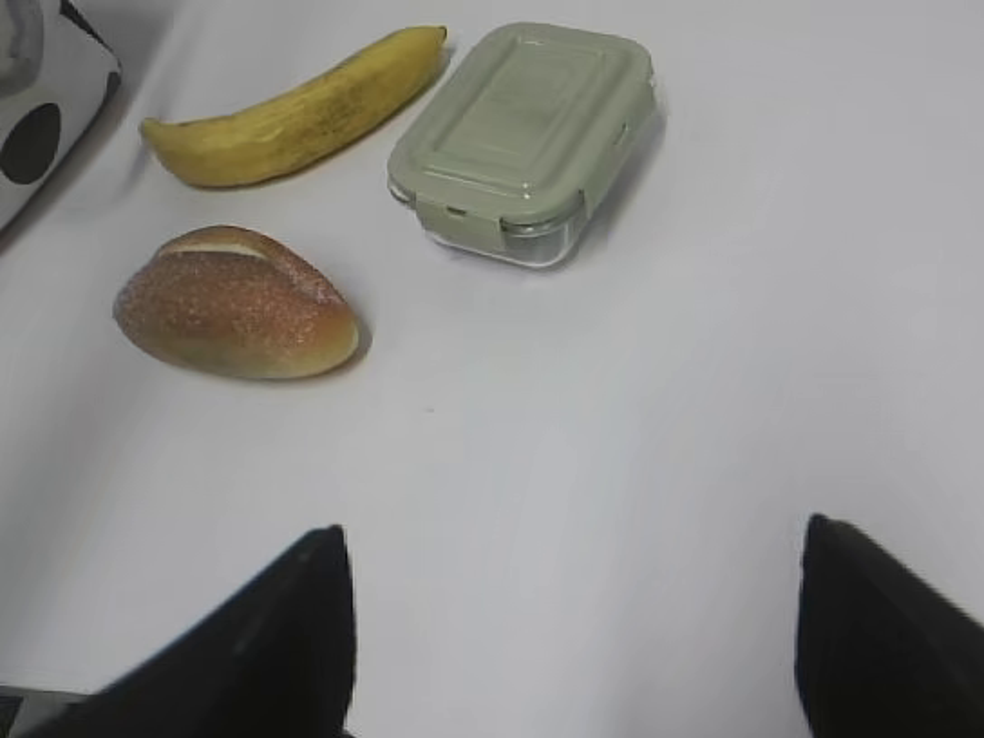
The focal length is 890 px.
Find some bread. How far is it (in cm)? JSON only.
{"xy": [237, 302], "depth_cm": 39.0}
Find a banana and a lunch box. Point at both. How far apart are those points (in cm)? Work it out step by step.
Banana: at (288, 118), depth: about 49.6 cm
Lunch box: at (523, 136), depth: about 42.9 cm
Gap across the image: about 13.8 cm
Depth gap = 49.6 - 42.9 = 6.7 cm
Distance = sqrt(gap across the image^2 + depth gap^2) = sqrt(13.8^2 + 6.7^2) = 15.3 cm
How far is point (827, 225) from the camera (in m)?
0.457
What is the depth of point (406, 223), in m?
0.490
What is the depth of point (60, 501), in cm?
40.6
